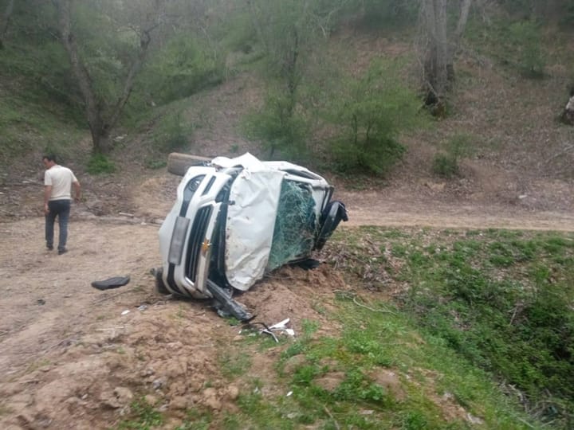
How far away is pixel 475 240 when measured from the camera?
36.9 ft

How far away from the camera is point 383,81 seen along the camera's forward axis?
16109 millimetres

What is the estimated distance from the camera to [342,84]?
54.2 feet

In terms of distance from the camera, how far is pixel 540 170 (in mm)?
17547

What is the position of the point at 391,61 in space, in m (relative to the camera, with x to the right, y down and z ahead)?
(3.24, -4.74, 17.02)

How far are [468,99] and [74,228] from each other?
18.0 metres

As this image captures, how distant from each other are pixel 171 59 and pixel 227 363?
20730 millimetres

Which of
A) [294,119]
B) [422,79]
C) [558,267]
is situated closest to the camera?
[558,267]

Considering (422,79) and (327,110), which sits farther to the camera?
(422,79)

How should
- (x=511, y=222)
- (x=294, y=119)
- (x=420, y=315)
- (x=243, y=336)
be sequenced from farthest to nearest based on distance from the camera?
(x=294, y=119)
(x=511, y=222)
(x=420, y=315)
(x=243, y=336)

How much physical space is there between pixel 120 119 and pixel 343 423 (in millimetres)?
21394

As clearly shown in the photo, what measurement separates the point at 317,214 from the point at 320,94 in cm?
953

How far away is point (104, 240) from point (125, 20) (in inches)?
571

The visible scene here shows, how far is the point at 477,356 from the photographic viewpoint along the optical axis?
8.09 metres

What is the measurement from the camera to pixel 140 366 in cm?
461

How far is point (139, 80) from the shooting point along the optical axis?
23.0 metres

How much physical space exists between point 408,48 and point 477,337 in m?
21.5

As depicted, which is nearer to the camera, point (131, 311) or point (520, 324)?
point (131, 311)

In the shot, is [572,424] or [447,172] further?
[447,172]

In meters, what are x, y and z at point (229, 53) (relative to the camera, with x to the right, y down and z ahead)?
(-2.68, -7.49, 25.55)

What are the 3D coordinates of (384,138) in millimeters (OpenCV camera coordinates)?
(2872, -2239, 16188)

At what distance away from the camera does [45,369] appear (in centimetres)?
439

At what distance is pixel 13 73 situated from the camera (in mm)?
22859
